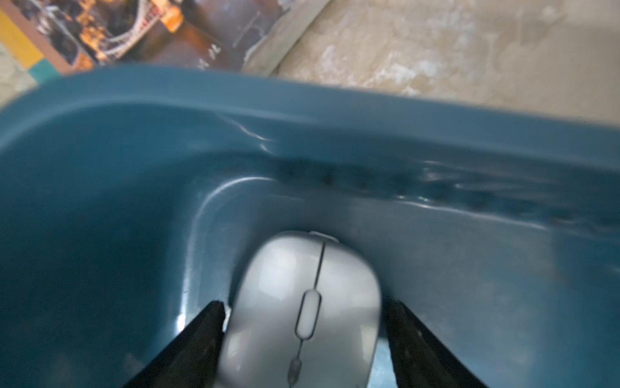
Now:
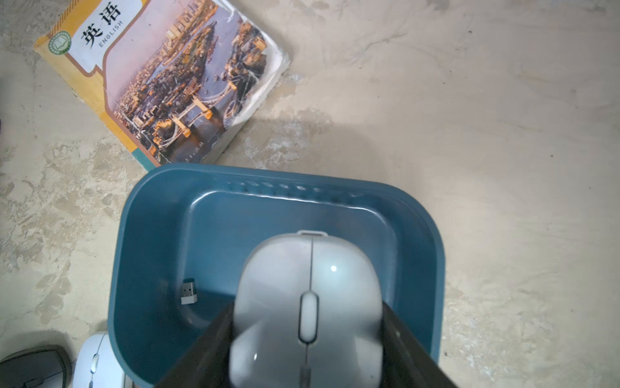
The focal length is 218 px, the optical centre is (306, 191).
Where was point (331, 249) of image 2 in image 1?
moved
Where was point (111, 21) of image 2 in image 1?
out of view
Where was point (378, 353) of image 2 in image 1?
moved
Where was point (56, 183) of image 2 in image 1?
out of view
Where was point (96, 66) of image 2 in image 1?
out of view
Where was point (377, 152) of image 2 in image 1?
out of view
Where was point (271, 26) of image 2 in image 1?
out of view
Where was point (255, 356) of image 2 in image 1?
moved
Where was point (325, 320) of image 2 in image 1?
moved
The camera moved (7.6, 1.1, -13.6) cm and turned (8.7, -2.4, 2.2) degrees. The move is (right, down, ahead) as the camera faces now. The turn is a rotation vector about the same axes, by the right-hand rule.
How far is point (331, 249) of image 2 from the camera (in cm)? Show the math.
Match in image 1: it moved, so can't triangulate
Depth ≈ 8.1 cm
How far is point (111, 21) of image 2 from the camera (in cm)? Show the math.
Match in image 1: out of view, so can't triangulate
Depth ≈ 25.7 cm
